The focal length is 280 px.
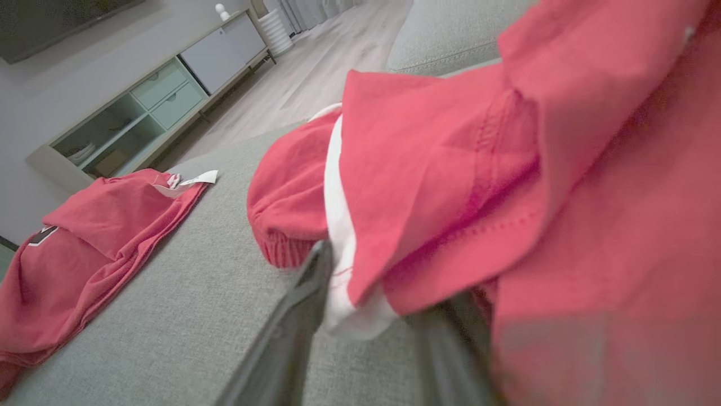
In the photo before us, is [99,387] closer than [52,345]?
Yes

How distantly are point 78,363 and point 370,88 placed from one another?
10.53 inches

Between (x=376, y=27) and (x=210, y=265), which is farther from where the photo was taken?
(x=376, y=27)

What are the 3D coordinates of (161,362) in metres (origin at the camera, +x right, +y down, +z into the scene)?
(-0.109, 0.075, 0.148)

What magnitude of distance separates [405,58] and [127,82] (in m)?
2.304

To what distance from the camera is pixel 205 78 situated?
1.971m

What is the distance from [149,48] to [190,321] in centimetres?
268.0

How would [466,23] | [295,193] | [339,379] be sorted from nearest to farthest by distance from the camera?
[339,379] < [295,193] < [466,23]

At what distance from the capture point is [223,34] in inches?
83.03

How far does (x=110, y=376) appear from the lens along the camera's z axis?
0.526ft

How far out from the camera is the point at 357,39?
77.81 inches

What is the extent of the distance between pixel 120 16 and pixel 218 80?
71.9 centimetres

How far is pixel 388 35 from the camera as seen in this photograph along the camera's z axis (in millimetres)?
1705

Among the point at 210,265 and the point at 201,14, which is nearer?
the point at 210,265

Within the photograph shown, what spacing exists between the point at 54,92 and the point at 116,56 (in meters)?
0.475

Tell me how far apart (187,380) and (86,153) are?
207.1 cm

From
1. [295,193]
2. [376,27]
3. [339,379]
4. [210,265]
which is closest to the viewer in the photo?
[339,379]

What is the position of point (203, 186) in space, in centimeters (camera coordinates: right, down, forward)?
(-16.1, -4.0, 28.1)

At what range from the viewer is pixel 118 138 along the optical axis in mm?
1697

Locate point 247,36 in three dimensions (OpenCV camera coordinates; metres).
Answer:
(-0.968, -1.609, 2.323)

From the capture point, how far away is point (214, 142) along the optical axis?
70.08 inches

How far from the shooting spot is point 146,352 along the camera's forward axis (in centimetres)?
15.9

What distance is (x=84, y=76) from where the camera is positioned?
163.2cm
